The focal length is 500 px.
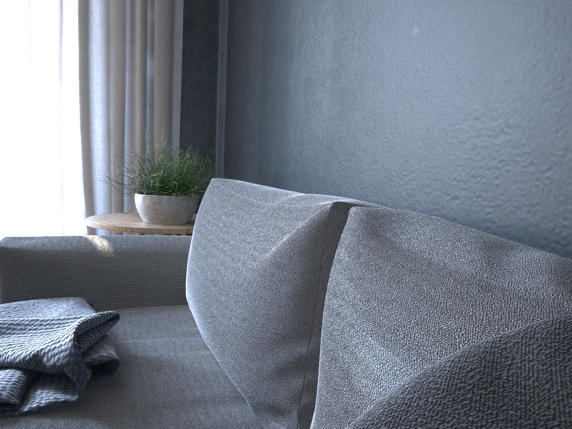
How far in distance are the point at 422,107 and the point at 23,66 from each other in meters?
2.10

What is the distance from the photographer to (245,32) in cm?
229

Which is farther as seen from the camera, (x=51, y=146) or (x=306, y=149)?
(x=51, y=146)

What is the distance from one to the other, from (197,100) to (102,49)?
0.56m

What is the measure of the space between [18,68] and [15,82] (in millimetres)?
78

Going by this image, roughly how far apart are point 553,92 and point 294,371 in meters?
0.55

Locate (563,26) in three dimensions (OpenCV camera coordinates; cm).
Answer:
(38, -27, 69)

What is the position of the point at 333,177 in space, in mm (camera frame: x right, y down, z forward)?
(133, -124, 1384)

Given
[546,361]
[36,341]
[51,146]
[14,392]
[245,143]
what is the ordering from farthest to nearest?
1. [51,146]
2. [245,143]
3. [36,341]
4. [14,392]
5. [546,361]

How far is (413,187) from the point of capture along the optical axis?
102 centimetres

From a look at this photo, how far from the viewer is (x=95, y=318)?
3.20ft

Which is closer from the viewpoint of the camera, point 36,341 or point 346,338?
point 346,338

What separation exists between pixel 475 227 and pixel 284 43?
46.4 inches

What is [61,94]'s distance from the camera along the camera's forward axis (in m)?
2.39

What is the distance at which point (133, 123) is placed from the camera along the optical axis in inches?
99.7

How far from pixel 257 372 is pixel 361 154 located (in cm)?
65

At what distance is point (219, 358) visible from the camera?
918 mm

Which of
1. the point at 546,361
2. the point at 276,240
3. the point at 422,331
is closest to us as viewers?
the point at 546,361

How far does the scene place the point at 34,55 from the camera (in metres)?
2.33

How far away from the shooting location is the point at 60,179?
2.45 metres

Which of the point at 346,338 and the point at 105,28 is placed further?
the point at 105,28

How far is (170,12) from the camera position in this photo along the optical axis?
2.51 m

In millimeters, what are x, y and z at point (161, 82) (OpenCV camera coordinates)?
(-637, -715, 2528)
